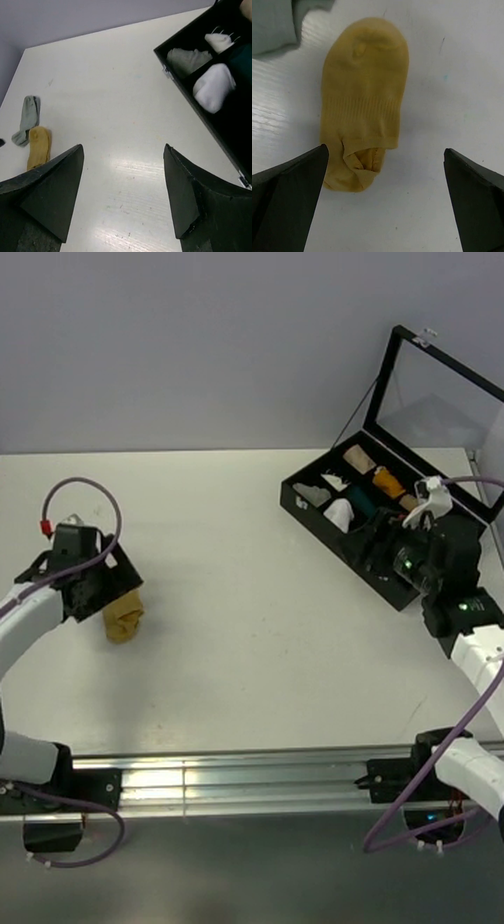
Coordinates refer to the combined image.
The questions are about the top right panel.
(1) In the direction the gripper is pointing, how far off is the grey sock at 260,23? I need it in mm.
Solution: ~59mm
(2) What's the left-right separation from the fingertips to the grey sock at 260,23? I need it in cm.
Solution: left 8.5cm
